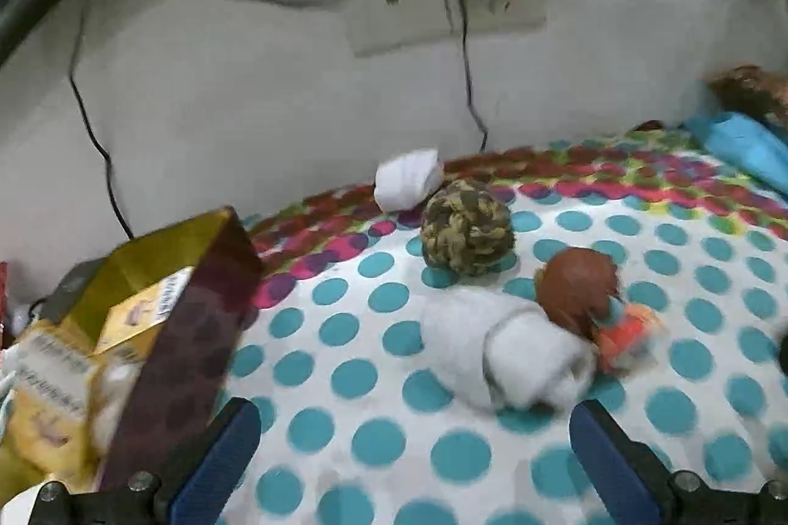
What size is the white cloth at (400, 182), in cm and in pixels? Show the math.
Actual size ≈ 5.2 cm
Endpoints: (374, 191), (442, 169)
Size in the image = √((442 − 374)² + (191 − 169)²) = 71 px
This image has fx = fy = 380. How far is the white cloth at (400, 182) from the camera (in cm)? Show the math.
Depth = focal length × actual size / size in the image = 380 × 5.2 / 71 = 27.8 cm
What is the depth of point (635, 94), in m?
0.304
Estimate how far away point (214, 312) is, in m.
0.198
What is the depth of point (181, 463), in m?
0.070
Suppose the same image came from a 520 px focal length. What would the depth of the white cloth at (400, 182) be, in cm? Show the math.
Depth = focal length × actual size / size in the image = 520 × 5.2 / 71 = 38.1 cm
